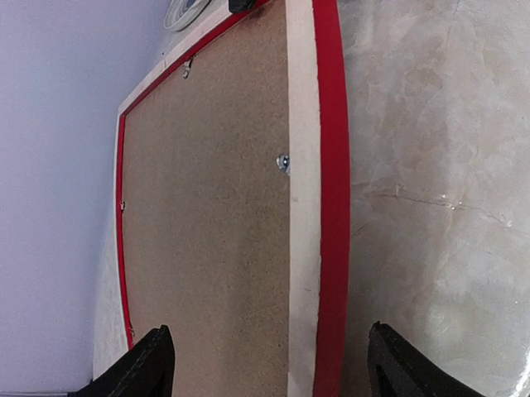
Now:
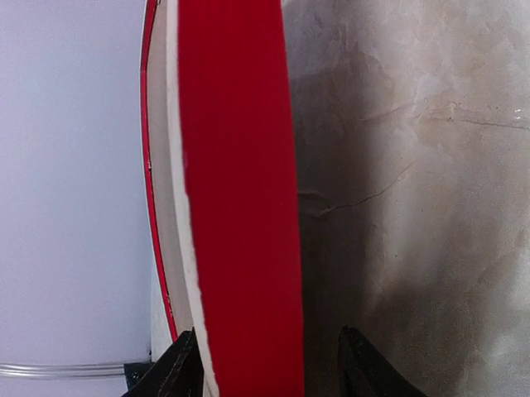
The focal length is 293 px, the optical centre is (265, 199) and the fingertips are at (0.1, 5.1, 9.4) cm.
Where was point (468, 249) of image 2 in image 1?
[404, 281]
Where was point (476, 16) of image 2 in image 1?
[423, 124]
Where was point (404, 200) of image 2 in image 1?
[359, 249]
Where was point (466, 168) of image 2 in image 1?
[404, 229]
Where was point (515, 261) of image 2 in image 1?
[436, 288]
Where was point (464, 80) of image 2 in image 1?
[408, 170]
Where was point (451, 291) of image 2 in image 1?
[393, 309]
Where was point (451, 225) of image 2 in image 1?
[392, 266]
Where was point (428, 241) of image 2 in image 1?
[376, 276]
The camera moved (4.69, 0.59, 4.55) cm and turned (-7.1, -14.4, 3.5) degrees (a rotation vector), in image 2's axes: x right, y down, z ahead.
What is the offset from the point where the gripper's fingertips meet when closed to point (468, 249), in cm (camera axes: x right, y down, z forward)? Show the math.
In image 1: (404, 281)
Lens distortion: too large to triangulate
Estimated depth ~ 10.0 cm
Right of the camera ~ 8.4 cm
Down from the camera ~ 2.1 cm
Offset = (right, down, depth) - fingertips = (8.4, 2.1, 10.0) - (0.1, 5.1, 9.4) = (8.3, -3.0, 0.6) cm
If I closed now, would that point be between the fingertips? no
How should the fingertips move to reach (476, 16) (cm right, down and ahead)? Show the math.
In image 1: (423, 124)
Lens distortion: too large to triangulate
Estimated depth ~ 9.2 cm
Right of the camera ~ 9.8 cm
Down from the camera ~ -8.4 cm
Offset = (right, down, depth) - fingertips = (9.8, -8.4, 9.2) - (0.1, 5.1, 9.4) = (9.7, -13.5, -0.2) cm
If I closed now, would that point be between the fingertips? no
